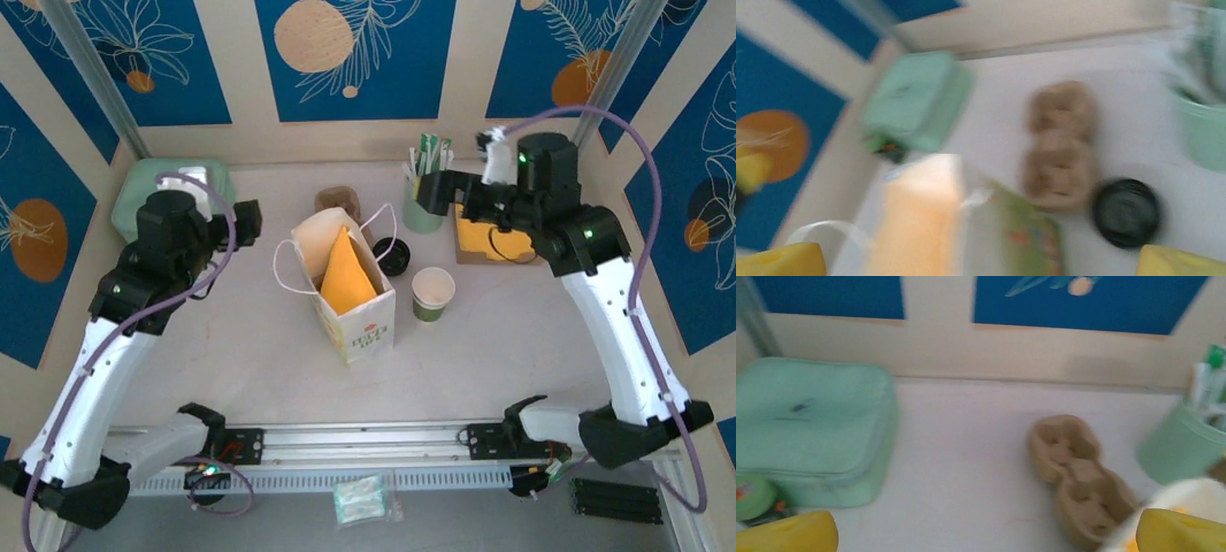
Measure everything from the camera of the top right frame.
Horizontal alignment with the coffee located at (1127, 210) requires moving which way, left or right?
right
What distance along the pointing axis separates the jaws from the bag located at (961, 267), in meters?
0.116
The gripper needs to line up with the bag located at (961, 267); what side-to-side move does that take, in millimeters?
14 left
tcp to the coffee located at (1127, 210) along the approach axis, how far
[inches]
10.7
